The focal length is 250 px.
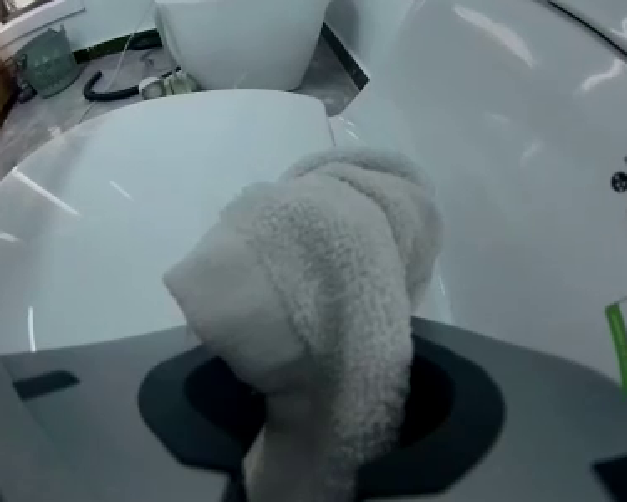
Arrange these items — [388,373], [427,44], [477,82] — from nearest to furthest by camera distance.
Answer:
[388,373] < [477,82] < [427,44]

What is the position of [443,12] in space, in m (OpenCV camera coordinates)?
(0.112, -0.194, 0.136)

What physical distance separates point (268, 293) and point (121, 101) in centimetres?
133.4

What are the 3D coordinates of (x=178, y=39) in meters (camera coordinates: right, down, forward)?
(-0.485, -0.692, 0.609)

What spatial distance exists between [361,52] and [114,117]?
1.00 metres

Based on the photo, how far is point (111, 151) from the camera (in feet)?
0.67

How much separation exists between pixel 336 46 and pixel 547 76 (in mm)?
1303

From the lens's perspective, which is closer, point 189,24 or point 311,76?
point 189,24

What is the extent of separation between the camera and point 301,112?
20.8cm

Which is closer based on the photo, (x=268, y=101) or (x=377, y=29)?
(x=268, y=101)

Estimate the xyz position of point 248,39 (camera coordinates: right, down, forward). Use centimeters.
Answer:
(-22.5, -67.2, 62.2)

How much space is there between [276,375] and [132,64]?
1.70m

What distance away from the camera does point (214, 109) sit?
213 millimetres

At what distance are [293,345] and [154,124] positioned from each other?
0.26 meters

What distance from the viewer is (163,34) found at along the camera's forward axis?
601mm

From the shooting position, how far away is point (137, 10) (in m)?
0.87

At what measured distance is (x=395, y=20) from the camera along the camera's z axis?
1.823 ft

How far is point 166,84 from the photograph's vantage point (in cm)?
75.9

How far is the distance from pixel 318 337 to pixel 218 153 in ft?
0.61

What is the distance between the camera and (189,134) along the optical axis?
0.21 m

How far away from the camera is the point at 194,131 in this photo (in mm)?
207

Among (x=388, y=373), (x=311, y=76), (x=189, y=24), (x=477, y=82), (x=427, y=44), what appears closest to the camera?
(x=388, y=373)

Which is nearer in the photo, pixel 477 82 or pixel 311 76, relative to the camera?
pixel 477 82
